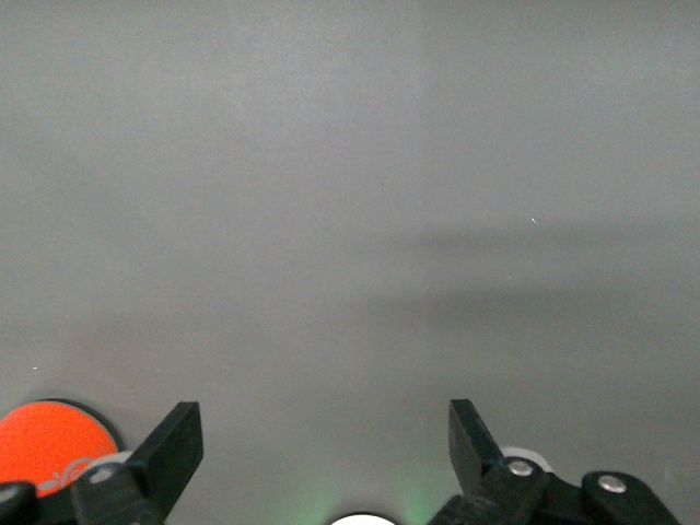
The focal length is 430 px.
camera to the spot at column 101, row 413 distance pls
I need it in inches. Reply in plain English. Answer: 24.9 inches, roughly.
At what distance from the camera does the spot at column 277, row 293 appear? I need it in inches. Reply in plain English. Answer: Depth: 22.1 inches.
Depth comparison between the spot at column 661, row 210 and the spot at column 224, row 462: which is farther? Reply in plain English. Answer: Farther: the spot at column 224, row 462
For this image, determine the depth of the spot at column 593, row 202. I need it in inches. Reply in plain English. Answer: Its depth is about 20.1 inches.
